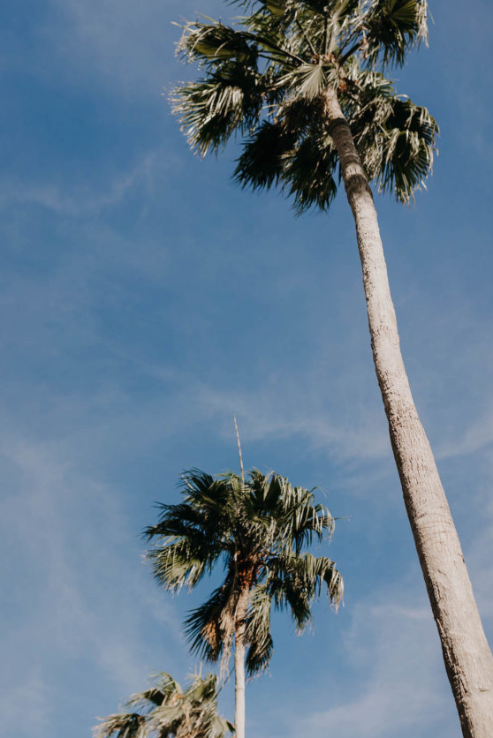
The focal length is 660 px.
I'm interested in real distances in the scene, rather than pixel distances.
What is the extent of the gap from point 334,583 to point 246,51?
29.2ft

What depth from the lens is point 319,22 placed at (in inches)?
387

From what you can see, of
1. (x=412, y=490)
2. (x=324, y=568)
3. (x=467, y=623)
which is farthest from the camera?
(x=324, y=568)

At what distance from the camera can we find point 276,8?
9.75m

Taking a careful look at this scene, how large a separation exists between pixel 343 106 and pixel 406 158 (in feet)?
4.32

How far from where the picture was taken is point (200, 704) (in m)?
11.9

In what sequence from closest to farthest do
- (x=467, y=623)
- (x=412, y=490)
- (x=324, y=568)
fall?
(x=467, y=623)
(x=412, y=490)
(x=324, y=568)

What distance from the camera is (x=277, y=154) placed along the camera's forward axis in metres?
10.6

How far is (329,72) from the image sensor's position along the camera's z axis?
9.33 metres

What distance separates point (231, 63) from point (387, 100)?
2.32 m

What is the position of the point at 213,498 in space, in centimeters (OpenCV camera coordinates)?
(-62, 242, 1220)

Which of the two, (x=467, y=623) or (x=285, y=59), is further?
(x=285, y=59)

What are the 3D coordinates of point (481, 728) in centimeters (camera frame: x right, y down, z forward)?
(129, 198, 352)

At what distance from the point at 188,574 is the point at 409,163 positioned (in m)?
7.84

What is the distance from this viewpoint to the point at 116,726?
12579 mm

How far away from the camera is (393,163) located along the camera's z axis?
9.90 meters

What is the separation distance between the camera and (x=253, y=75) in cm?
1012

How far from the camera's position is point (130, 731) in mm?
12515

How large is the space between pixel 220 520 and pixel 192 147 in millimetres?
6416

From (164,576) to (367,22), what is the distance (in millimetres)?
9657

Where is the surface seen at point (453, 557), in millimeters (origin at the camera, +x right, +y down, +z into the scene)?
(1393, 1272, 4399)

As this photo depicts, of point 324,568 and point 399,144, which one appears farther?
point 324,568

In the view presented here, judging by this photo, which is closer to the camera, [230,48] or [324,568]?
[230,48]
